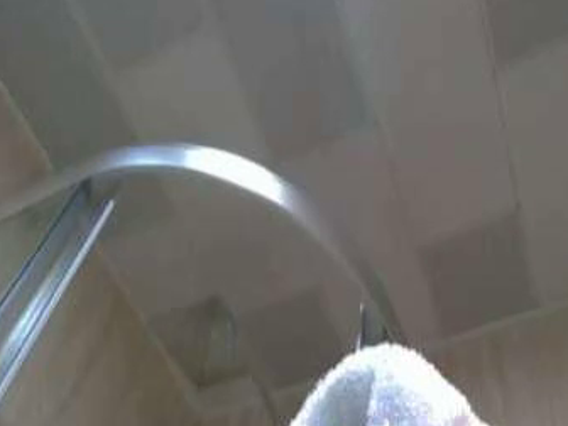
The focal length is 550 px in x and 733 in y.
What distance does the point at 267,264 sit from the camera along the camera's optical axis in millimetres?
1689

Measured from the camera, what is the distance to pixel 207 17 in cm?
144.4

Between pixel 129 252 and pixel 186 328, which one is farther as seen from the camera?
pixel 129 252

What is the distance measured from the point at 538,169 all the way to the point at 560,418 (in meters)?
0.509

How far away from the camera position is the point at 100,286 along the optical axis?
1.746 m

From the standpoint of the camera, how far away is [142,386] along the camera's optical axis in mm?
1790

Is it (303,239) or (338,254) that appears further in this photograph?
(303,239)

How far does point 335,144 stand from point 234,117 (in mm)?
273

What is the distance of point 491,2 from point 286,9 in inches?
19.42

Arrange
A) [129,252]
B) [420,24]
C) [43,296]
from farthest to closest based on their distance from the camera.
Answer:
[129,252], [420,24], [43,296]

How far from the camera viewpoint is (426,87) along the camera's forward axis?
4.611 ft

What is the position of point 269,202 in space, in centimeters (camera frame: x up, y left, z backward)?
(1.6, 2.4, -114.5)

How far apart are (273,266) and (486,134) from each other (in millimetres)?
683

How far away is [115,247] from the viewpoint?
1.748 m

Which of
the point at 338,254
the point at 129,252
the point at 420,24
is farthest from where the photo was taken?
the point at 129,252

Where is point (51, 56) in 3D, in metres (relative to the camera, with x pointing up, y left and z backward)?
(0.291, 0.577, -1.558)

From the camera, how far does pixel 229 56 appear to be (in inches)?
57.98

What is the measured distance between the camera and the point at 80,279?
5.347ft

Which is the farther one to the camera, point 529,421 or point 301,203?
point 529,421

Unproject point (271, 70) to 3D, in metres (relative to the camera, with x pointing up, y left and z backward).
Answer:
(0.270, 0.024, -1.465)

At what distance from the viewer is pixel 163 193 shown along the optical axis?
5.397ft

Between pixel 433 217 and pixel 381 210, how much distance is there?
152 millimetres

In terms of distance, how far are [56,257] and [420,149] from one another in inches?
35.17
